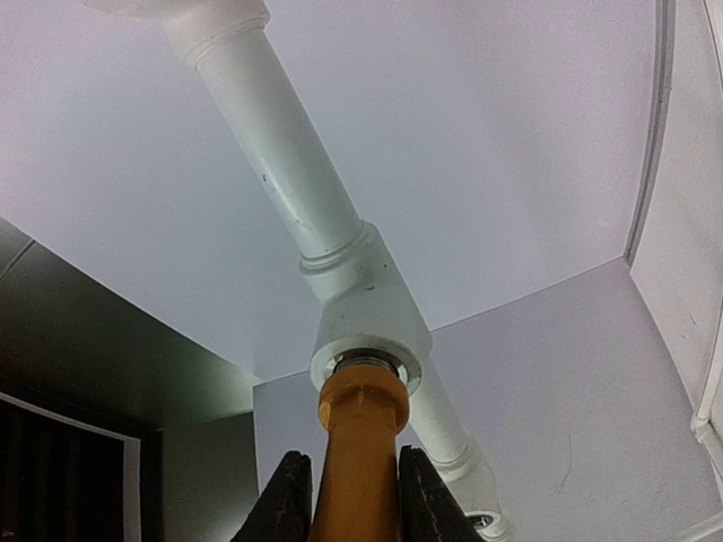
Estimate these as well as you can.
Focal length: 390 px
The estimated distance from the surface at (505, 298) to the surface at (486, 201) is 33 cm.
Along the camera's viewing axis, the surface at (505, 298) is 81 cm out.
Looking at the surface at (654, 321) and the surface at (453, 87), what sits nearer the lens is the surface at (453, 87).
